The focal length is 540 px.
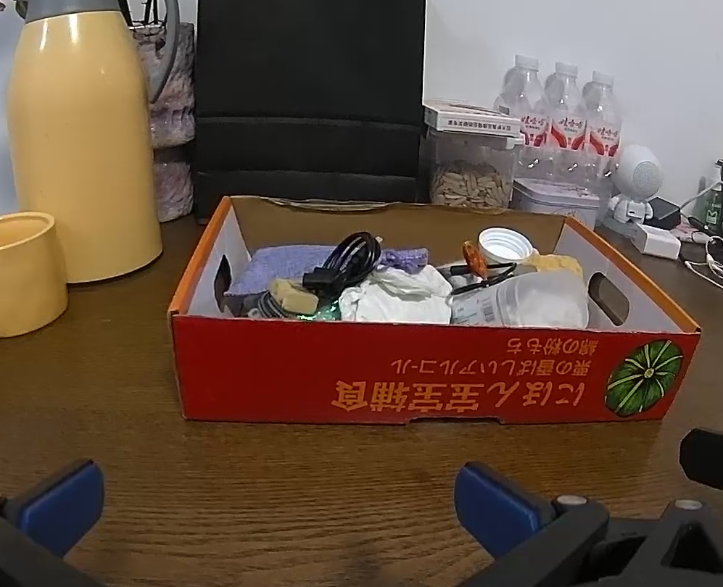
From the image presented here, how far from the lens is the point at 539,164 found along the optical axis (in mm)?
701

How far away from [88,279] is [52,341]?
0.324 ft

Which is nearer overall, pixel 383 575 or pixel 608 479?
pixel 383 575

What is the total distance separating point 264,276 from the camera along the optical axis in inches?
15.01

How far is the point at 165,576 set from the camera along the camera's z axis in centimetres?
20.2

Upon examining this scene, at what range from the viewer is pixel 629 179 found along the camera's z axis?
28.06 inches

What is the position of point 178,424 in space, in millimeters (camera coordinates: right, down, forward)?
(-107, 77, 297)

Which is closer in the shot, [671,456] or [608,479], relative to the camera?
[608,479]

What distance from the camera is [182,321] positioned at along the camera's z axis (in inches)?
10.53

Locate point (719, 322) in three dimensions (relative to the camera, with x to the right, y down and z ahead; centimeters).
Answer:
(39.6, 2.2, 49.7)

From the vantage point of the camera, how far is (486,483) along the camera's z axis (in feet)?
0.406

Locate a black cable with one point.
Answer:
(348, 261)

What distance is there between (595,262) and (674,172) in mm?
496

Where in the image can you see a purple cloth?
(280,267)

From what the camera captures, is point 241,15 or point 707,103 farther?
point 707,103

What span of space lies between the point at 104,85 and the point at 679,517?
478 mm

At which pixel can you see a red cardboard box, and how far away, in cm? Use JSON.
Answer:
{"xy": [425, 381], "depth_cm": 29.6}

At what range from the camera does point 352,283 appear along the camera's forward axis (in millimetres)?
329

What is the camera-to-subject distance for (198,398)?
0.956 feet

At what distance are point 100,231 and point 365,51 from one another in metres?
0.342

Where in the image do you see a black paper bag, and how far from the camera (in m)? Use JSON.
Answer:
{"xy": [309, 77], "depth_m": 0.568}

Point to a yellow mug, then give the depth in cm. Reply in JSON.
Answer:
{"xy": [4, 279], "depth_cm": 34.3}
